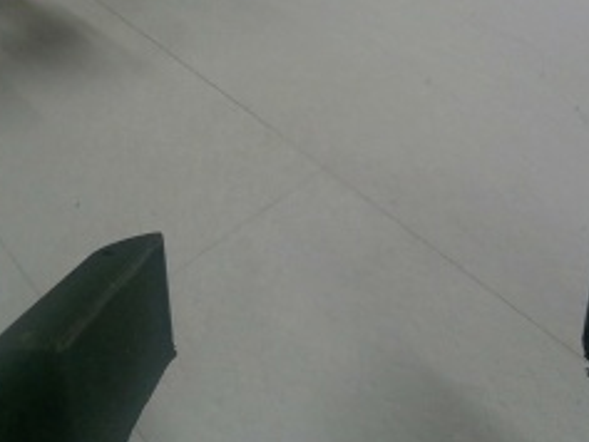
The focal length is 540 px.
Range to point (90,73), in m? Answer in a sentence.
Point (90,73) sits 0.224 m from the camera.
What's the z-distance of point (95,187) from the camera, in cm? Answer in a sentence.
Point (95,187) sits 18.5 cm from the camera.
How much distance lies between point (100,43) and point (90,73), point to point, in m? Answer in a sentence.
Point (100,43) and point (90,73) are 0.021 m apart.
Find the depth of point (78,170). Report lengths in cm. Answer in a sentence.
Point (78,170) sits 19.1 cm from the camera.
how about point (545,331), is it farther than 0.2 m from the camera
No
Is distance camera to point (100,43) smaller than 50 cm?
Yes
